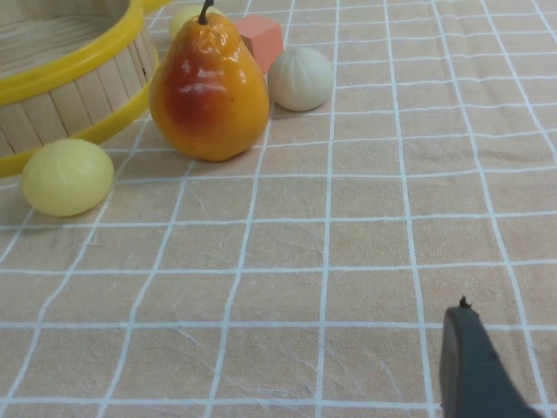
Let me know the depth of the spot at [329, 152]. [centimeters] 36.6
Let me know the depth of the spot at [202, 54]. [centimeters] 32.3
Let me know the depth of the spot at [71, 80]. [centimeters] 37.4
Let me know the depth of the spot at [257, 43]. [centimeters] 43.2
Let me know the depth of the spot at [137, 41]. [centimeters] 42.2
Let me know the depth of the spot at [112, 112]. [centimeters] 41.4
